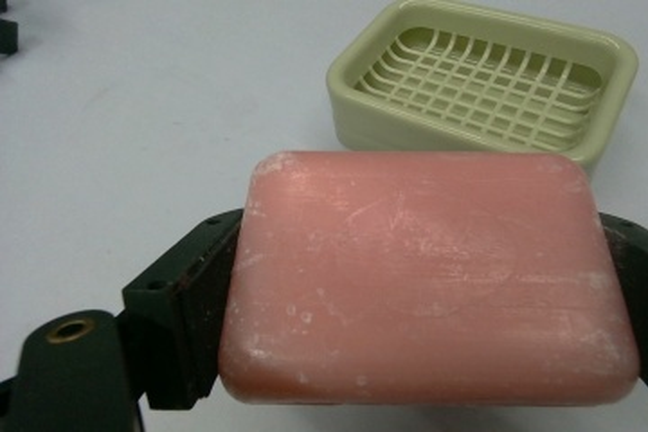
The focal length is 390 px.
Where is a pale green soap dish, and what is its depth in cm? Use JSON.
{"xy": [486, 81], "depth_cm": 18.8}
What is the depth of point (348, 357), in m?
0.065
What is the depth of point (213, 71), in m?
0.245
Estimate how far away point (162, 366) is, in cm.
6.6
